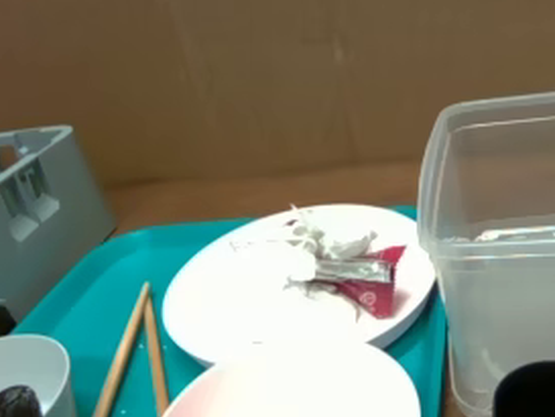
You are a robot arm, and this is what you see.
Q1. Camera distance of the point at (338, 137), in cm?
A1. 63.8 cm

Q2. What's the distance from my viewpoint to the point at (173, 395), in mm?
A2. 399 mm

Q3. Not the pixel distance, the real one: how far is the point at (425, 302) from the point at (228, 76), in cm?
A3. 33.8 cm

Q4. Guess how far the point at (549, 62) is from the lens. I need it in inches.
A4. 21.2 in

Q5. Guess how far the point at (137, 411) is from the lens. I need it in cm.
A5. 39.4 cm

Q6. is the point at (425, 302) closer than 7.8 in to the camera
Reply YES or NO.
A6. NO

